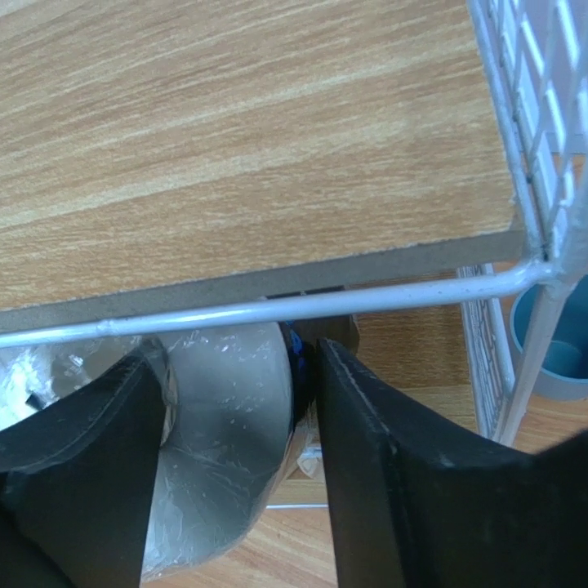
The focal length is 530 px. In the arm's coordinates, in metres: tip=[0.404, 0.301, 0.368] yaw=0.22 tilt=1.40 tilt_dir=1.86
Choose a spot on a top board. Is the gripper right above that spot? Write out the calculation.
Top board: pixel (92, 159)
Where the gripper would land: (237, 352)
Offset right in the picture ≈ -0.004 m
Offset up in the picture ≈ 0.015 m
Picture right, in the arm's axes = (cos(yaw), sin(yaw)) = (cos(0.22), sin(0.22)) = (0.976, 0.218)
Picture up, in the arm's axes = (-sin(yaw), cos(yaw)) = (-0.218, 0.976)
Move = offset right · picture right + offset up · picture up = -0.004 · (0.976, 0.218) + 0.015 · (-0.218, 0.976) = (-0.007, 0.014) m
Goal = tip + move = (0.404, 0.301) + (-0.007, 0.014) = (0.397, 0.315) m
Length of the move = √((-0.007)² + 0.014²) = 0.016 m
Lined up (within 0.02 m)? 0.016 < 0.02, so yes
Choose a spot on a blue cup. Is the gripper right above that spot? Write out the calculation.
Blue cup: pixel (579, 349)
Where the gripper would land: (237, 352)
Offset right in the picture ≈ 0.158 m
Offset up in the picture ≈ 0.104 m
Picture right, in the arm's axes = (cos(yaw), sin(yaw)) = (cos(0.22), sin(0.22)) = (0.976, 0.218)
Picture up, in the arm's axes = (-sin(yaw), cos(yaw)) = (-0.218, 0.976)
Move = offset right · picture right + offset up · picture up = 0.158 · (0.976, 0.218) + 0.104 · (-0.218, 0.976) = (0.132, 0.136) m
Goal = tip + move = (0.404, 0.301) + (0.132, 0.136) = (0.536, 0.437) m
Length of the move = √(0.132² + 0.136²) = 0.190 m
Lined up (within 0.02 m)? 0.190 ≥ 0.02, so no
